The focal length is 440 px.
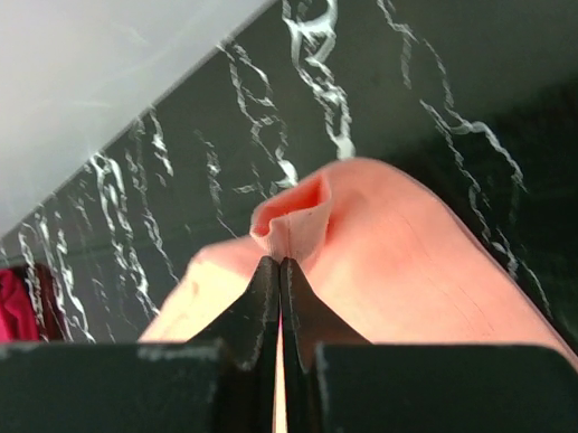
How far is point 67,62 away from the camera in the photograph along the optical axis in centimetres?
19.5

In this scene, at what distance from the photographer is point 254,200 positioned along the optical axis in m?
0.224

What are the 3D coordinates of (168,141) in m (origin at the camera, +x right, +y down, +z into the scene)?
(-0.074, -0.046, 0.266)

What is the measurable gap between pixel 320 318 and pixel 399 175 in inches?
3.52

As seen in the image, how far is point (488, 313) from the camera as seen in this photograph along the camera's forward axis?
15.2 centimetres

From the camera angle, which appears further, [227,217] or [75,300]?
[75,300]

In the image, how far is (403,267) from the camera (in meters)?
0.171

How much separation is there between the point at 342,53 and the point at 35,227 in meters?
0.410

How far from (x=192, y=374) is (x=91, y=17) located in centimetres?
17.8

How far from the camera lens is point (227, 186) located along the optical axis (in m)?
0.236

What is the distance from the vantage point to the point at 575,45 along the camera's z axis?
4.87 inches

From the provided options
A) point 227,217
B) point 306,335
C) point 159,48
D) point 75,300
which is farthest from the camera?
point 75,300

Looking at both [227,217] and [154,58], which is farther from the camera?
[227,217]

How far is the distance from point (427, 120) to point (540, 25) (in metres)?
0.044

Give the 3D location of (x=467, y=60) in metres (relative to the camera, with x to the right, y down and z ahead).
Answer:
(0.059, -0.051, 0.144)

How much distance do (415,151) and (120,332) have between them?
29.7 centimetres

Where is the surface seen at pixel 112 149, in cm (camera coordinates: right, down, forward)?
(-12.8, -4.9, 31.4)

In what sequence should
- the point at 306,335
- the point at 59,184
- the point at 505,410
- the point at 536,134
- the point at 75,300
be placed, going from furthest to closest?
the point at 75,300 > the point at 59,184 > the point at 536,134 > the point at 306,335 > the point at 505,410

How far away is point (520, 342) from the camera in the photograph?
0.147 meters

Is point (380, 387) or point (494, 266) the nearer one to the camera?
point (380, 387)

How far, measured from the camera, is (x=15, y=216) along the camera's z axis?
45.3cm

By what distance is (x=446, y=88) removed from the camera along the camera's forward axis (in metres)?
0.150

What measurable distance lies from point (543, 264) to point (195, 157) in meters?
0.182
